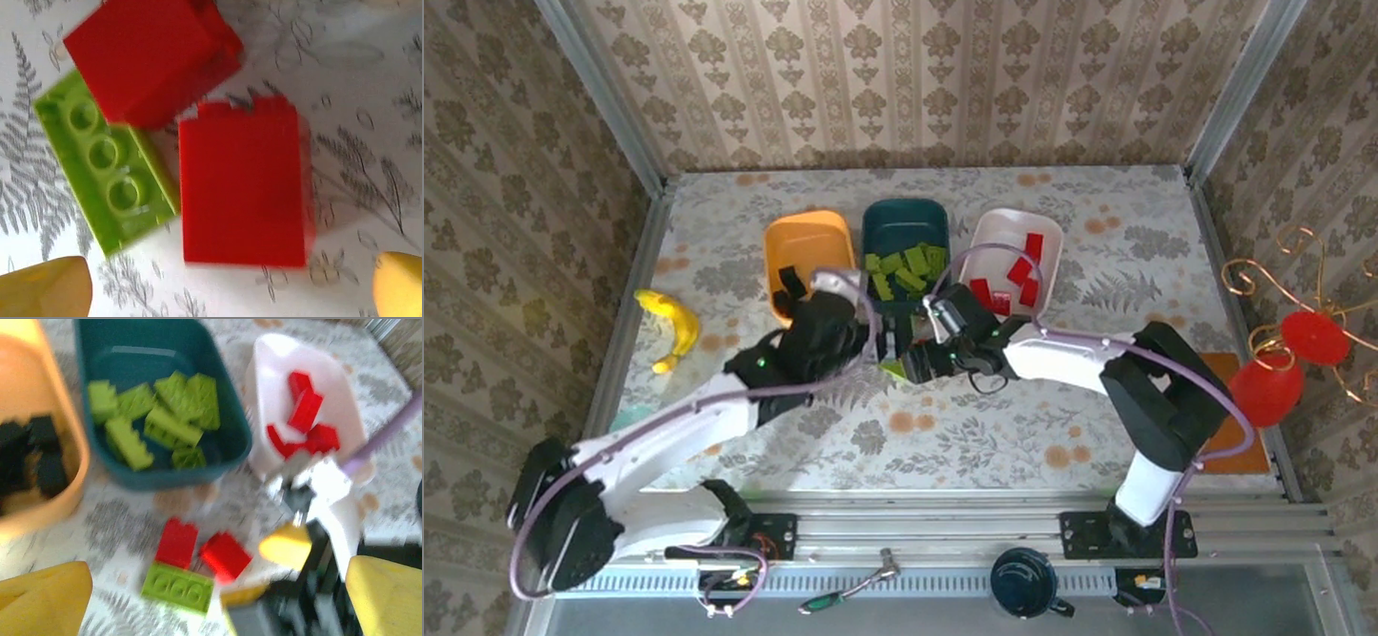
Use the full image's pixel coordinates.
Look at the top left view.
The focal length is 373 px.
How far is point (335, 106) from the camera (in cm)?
11.8
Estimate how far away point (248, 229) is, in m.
0.09
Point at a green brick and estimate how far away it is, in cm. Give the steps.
Pixel: (106, 174)
Edge pixels: (59, 82), (148, 231)
Span in the image = √((148 − 59)² + (231 − 82)²) = 174 px
Physical span ≈ 6.2 cm
Depth = focal length × physical span / span in the image = 373 × 6.2 / 174 = 13.3 cm
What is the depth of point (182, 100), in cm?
12.2
